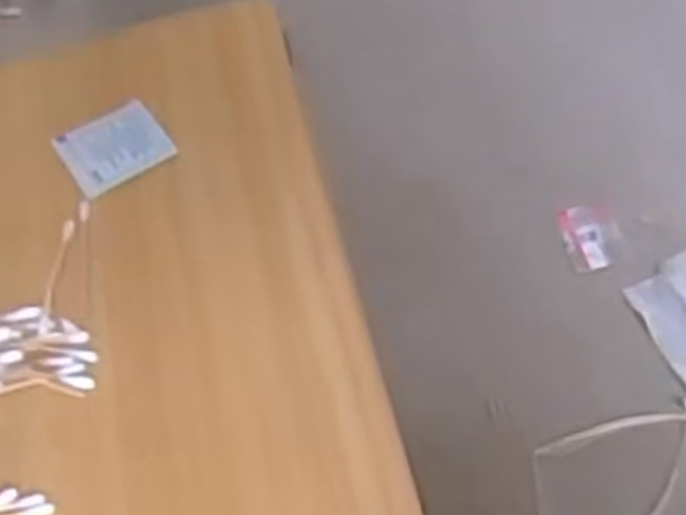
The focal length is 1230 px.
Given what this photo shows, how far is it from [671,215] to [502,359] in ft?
0.852

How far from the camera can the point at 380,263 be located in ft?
4.895

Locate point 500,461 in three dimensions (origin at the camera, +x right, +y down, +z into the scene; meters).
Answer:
(0.136, 0.176, 1.053)

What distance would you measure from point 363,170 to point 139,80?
2.920 ft

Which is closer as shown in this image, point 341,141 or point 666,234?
point 666,234

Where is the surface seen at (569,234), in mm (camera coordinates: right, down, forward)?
(232, -23, 1246)

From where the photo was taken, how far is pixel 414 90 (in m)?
1.540

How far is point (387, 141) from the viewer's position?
60.32 inches

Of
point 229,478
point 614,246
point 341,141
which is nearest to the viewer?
point 229,478

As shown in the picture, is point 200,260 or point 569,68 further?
point 569,68

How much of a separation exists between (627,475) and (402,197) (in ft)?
1.886

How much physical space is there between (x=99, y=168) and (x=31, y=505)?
0.630 feet

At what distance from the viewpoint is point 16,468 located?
0.499m

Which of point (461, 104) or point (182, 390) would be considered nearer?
point (182, 390)

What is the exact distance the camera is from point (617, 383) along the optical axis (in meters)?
1.095

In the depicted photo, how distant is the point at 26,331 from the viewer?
0.546 metres

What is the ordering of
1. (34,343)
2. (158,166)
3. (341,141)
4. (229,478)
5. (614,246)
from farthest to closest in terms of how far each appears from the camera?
(341,141), (614,246), (158,166), (34,343), (229,478)

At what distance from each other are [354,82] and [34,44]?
70.6 cm

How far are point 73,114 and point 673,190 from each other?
792 mm

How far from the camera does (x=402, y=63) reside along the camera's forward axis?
1.538 metres

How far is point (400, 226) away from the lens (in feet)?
4.969

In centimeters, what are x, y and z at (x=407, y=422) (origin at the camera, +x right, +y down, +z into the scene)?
(5.7, 14.5, 107.4)

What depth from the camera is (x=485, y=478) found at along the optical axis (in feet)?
3.419
